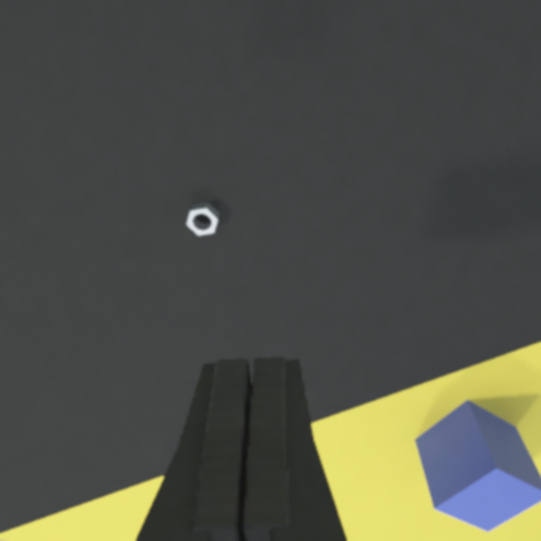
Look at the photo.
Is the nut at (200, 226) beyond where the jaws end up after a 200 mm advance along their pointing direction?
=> no
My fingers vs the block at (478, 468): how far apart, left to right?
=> Relative to the jaws, the side-to-side position of the block at (478, 468) is 9.0 cm right.
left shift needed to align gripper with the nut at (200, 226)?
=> yes
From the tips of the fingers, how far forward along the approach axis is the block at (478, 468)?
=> The forward distance from the fingertips along the approach axis to the block at (478, 468) is 3.8 cm.
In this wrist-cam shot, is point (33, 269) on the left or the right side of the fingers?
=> With the gripper as reference, point (33, 269) sits to the left.
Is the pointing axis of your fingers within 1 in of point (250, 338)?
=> no
